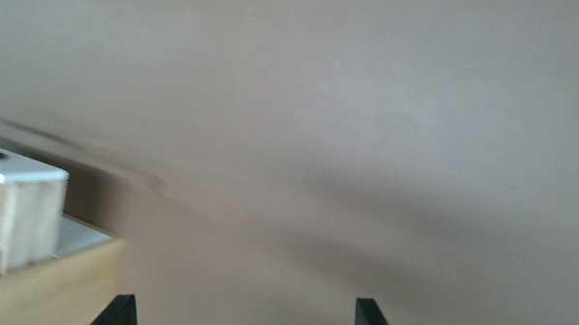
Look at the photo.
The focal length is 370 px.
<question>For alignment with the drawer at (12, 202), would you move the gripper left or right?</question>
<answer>left</answer>
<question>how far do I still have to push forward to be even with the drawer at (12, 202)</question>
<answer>about 23.2 centimeters</answer>
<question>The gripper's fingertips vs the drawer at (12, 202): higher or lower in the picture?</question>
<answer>lower</answer>
